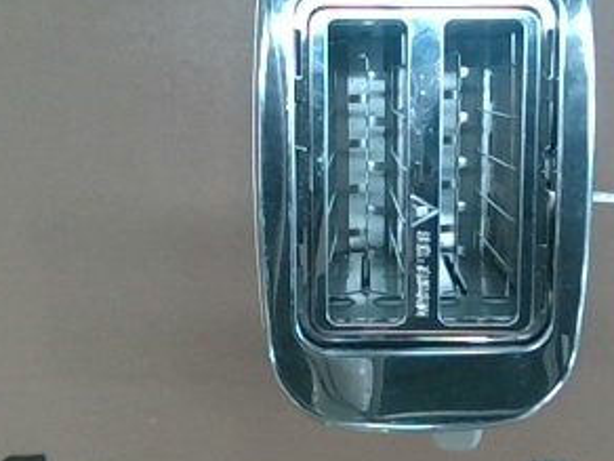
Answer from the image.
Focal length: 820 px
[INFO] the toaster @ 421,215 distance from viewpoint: 374 mm
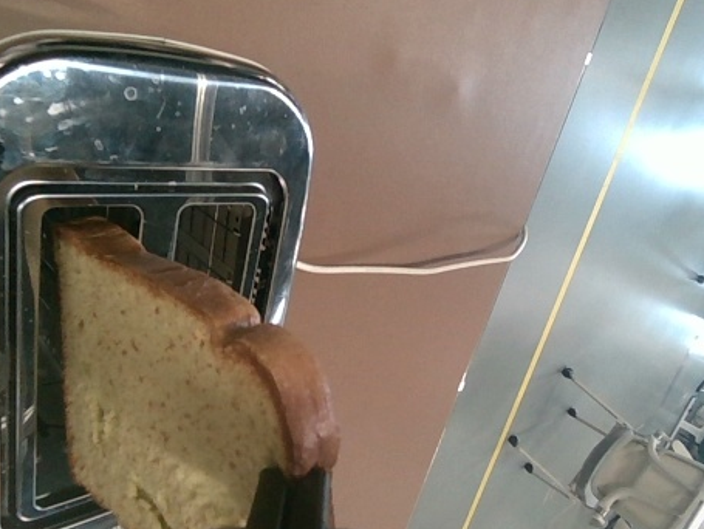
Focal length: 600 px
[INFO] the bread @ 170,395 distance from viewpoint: 180 mm
